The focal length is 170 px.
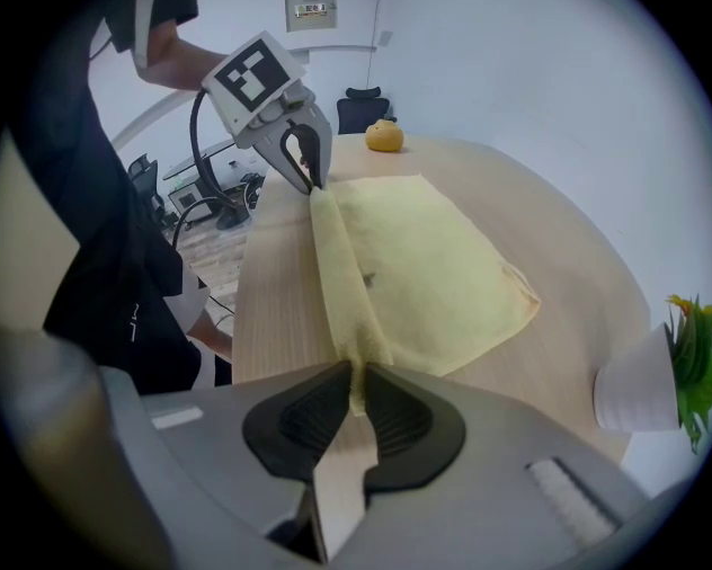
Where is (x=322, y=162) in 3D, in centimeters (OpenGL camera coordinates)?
(-4.6, 16.6, -19.9)

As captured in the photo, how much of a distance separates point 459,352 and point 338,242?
0.144 m

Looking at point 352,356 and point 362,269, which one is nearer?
point 352,356

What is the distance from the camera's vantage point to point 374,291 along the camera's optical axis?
143 millimetres

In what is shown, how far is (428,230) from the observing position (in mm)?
186

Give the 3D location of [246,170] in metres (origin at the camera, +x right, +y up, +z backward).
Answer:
(-1.377, 1.407, -1.652)

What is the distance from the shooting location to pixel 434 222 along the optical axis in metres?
0.194

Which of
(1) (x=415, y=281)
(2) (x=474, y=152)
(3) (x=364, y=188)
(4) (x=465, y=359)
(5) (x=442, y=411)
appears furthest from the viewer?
(2) (x=474, y=152)

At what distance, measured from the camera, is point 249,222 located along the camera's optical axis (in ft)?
4.794

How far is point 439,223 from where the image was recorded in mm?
193

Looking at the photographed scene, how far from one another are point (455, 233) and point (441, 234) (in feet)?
0.073

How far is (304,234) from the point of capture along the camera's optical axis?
18.4 cm

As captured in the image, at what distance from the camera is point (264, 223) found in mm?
199

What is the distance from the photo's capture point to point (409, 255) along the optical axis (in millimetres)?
165

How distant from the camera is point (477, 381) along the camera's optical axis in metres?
0.101

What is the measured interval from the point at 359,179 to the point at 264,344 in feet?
0.902

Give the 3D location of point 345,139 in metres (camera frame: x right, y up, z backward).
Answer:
(-0.037, 0.464, -0.437)

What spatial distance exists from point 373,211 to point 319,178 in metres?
0.092

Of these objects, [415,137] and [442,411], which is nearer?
[442,411]

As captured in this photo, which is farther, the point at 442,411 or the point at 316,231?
the point at 316,231

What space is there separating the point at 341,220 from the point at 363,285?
0.095m

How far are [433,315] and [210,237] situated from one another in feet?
6.784

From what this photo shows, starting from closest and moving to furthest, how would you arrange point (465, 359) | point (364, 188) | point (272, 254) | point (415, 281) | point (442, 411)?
1. point (442, 411)
2. point (465, 359)
3. point (415, 281)
4. point (272, 254)
5. point (364, 188)
